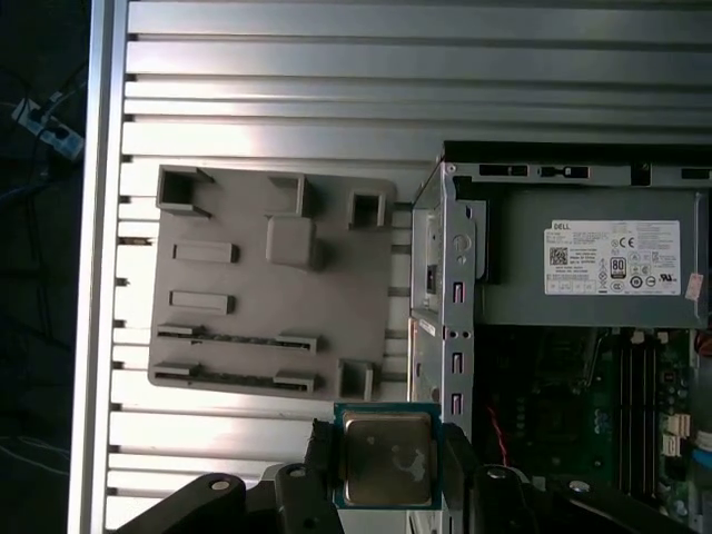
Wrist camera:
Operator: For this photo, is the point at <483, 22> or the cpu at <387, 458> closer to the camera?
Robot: the cpu at <387, 458>
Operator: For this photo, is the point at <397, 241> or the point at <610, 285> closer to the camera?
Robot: the point at <610, 285>
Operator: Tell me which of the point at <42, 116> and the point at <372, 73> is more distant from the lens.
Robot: the point at <42, 116>
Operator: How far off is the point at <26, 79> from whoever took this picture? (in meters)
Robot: 1.245 m
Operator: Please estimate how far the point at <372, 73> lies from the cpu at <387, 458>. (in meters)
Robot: 0.366 m
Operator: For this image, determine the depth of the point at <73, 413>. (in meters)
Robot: 0.414 m
